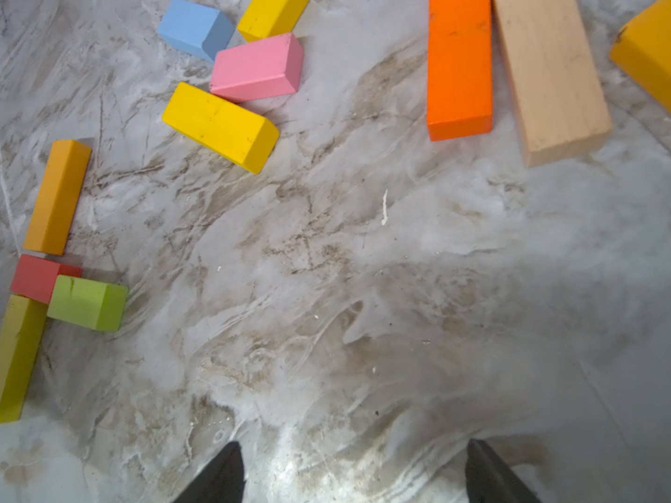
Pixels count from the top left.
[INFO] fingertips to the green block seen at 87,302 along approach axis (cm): 12.3
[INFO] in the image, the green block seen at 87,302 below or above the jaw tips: above
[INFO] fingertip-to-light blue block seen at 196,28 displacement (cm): left: 11.7; up: 13.7; forward: 21.2
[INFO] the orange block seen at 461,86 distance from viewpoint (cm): 14.6
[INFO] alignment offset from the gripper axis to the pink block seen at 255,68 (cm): left: 6.4; up: 10.9
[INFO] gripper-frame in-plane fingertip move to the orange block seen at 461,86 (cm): right: 4.7; up: 9.7
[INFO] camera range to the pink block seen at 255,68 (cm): 19.5
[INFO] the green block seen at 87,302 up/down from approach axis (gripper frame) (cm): down: 2.3
